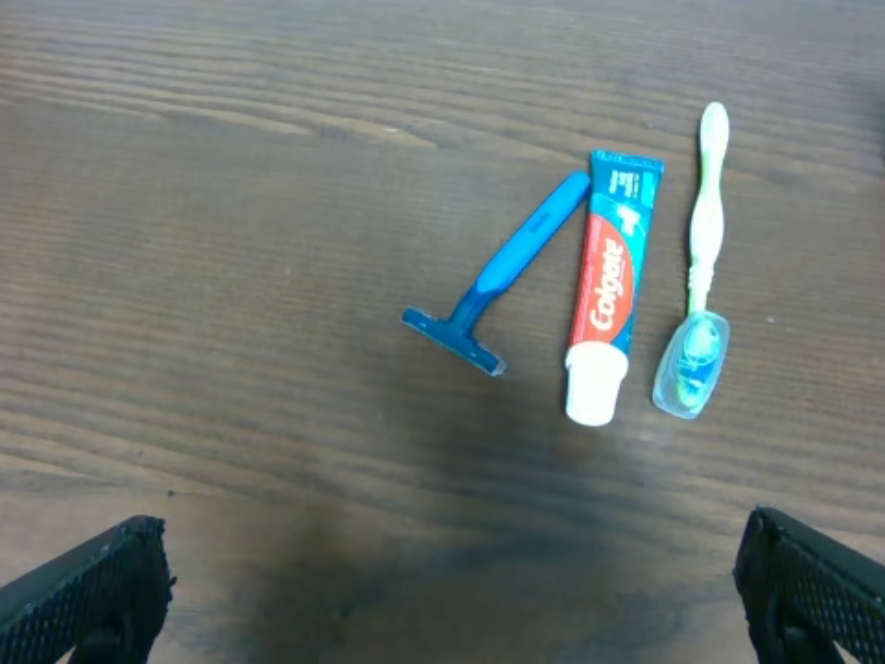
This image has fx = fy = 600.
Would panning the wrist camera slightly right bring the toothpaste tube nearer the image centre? Yes
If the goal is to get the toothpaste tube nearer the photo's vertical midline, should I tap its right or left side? Right
